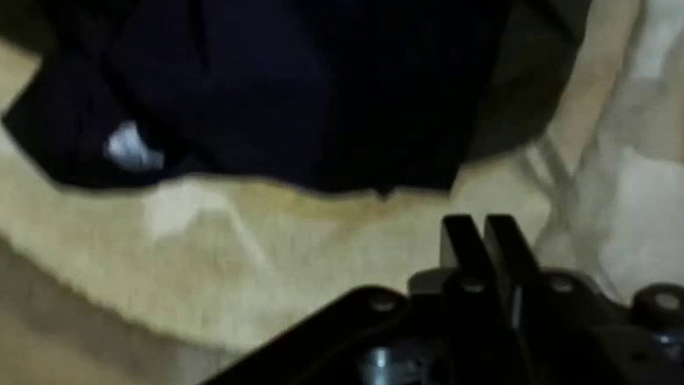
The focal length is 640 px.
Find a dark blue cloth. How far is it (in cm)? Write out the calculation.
Position in the image: (296, 82)
Edge pixels: (59, 36), (500, 36)
Size in the image = 500 - 59 = 441 px
Real size ≈ 18.9 cm
Distance = focal length * real size / size in the image = 640 * 18.9 / 441 = 27.4 cm
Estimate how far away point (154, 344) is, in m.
0.273
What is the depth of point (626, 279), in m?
0.224
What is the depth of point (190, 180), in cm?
33.6
